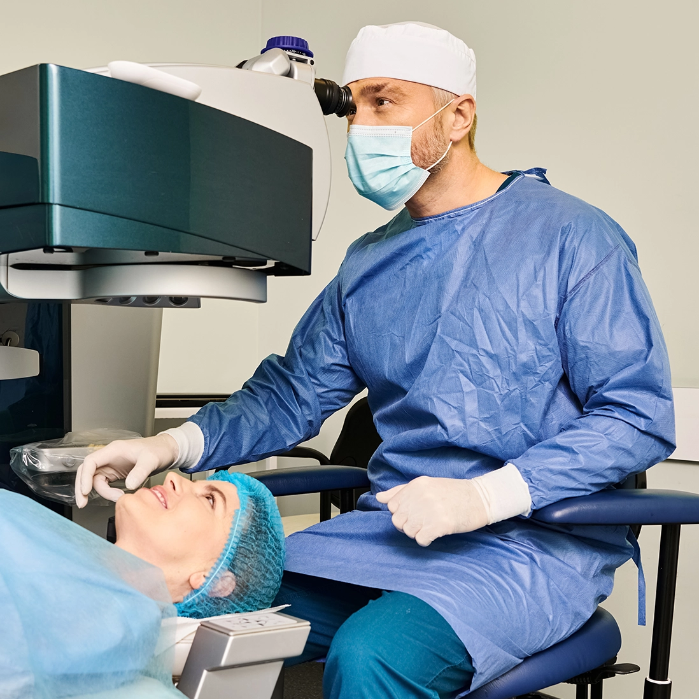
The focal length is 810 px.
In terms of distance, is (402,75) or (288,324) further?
(288,324)

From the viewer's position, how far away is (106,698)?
2.06ft

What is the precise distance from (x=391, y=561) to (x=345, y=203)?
5.49 feet

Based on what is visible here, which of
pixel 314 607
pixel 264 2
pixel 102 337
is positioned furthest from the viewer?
pixel 264 2

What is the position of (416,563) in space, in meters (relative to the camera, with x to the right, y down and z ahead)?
(0.09, 0.29, 1.11)

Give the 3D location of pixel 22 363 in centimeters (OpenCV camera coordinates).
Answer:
(-47, 2, 116)

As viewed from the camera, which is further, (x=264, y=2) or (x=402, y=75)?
(x=264, y=2)

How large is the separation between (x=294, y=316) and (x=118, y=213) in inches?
80.7

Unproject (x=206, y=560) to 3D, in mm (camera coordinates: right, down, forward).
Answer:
(-188, 277, 1061)

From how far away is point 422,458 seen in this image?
48.8 inches

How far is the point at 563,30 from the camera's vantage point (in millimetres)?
1991

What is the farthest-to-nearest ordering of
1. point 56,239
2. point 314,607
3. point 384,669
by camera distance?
1. point 314,607
2. point 384,669
3. point 56,239

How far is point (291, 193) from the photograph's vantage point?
0.93 m

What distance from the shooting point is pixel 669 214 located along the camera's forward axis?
182 cm

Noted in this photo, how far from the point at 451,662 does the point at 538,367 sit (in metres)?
0.44

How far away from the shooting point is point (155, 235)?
2.64ft

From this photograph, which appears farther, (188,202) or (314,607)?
(314,607)

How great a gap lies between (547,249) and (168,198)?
618 millimetres

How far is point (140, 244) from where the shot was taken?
0.80 meters

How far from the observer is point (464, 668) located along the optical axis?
99cm

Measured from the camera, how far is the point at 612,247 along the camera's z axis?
3.89ft

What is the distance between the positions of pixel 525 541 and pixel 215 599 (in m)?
0.43

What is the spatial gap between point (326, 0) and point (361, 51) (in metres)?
1.52
